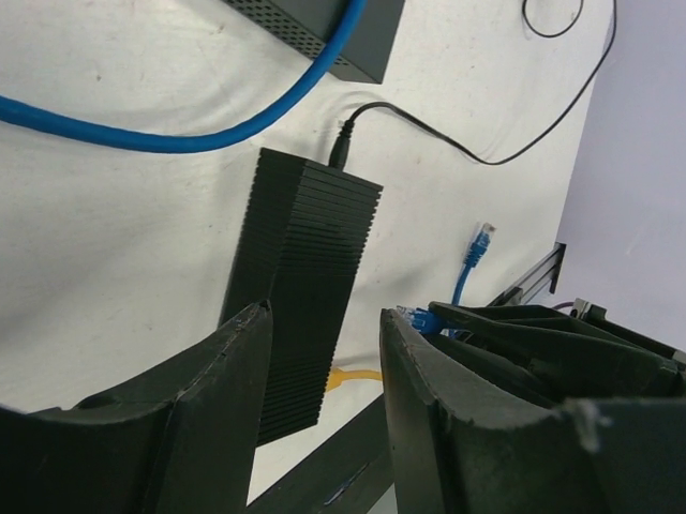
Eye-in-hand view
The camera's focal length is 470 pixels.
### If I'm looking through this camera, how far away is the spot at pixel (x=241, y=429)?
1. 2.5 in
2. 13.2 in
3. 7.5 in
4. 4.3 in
4. 4.3 in

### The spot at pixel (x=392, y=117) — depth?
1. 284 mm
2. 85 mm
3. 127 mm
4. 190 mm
1. 284 mm

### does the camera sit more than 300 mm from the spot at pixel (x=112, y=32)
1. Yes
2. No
2. No

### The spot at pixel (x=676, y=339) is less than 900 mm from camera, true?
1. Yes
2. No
1. Yes

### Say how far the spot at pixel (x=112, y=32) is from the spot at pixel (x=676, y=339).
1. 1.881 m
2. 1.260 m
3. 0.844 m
3. 0.844 m

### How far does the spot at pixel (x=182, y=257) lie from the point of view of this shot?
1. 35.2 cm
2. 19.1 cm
2. 19.1 cm

